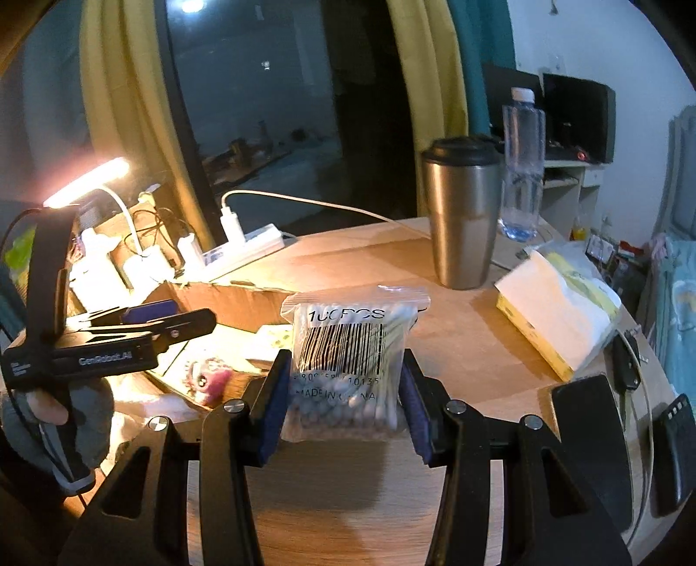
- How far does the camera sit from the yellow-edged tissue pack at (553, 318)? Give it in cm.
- 18.0 cm
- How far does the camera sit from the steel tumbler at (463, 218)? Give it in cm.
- 24.2 cm
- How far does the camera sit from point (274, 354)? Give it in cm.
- 22.9 cm
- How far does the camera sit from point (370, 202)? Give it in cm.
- 94.9 cm
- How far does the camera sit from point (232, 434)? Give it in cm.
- 6.3 cm
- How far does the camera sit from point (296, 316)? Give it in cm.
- 13.3 cm
